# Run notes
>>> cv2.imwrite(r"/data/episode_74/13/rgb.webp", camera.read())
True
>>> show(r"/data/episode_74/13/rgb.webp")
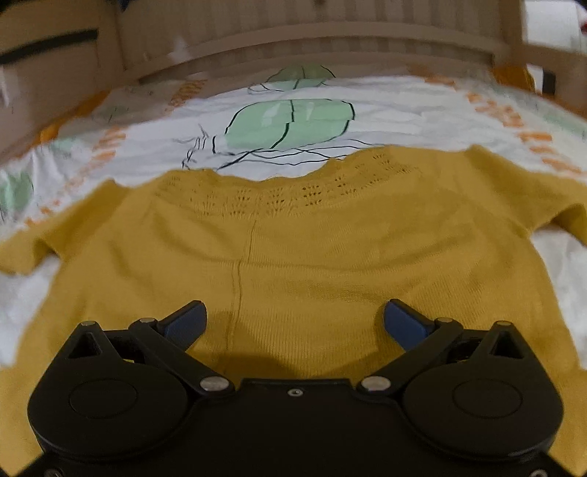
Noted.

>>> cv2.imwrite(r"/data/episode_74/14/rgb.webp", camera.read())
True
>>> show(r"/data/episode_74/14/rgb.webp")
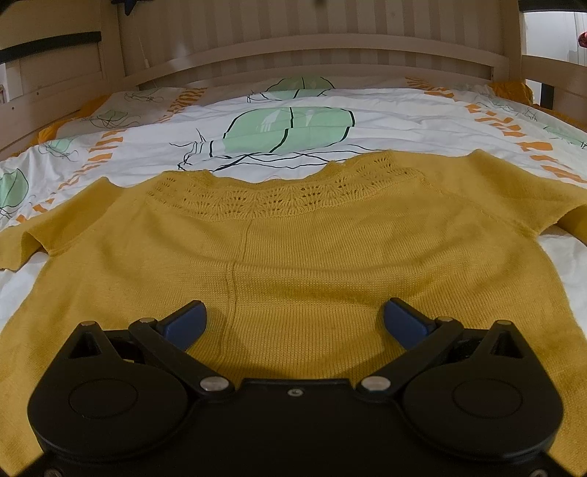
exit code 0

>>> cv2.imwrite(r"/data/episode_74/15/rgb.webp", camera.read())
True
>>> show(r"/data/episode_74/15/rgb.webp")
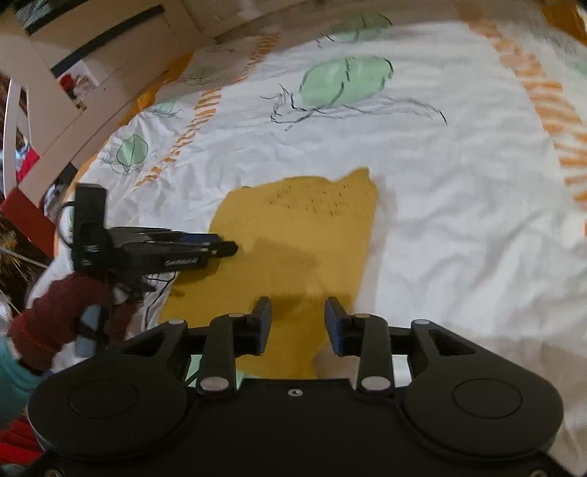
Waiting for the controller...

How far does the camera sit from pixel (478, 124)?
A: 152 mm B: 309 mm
B: 309 mm
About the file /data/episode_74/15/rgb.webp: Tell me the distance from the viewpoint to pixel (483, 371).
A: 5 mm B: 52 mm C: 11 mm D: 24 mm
B: 52 mm
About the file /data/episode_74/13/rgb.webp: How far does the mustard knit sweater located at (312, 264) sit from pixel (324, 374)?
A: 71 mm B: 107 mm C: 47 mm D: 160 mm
A: 71 mm
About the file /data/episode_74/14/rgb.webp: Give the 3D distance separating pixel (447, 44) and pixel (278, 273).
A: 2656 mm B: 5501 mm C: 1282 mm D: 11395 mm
C: 1282 mm
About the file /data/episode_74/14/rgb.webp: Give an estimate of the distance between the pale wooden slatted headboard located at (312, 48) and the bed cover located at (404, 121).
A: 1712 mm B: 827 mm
B: 827 mm
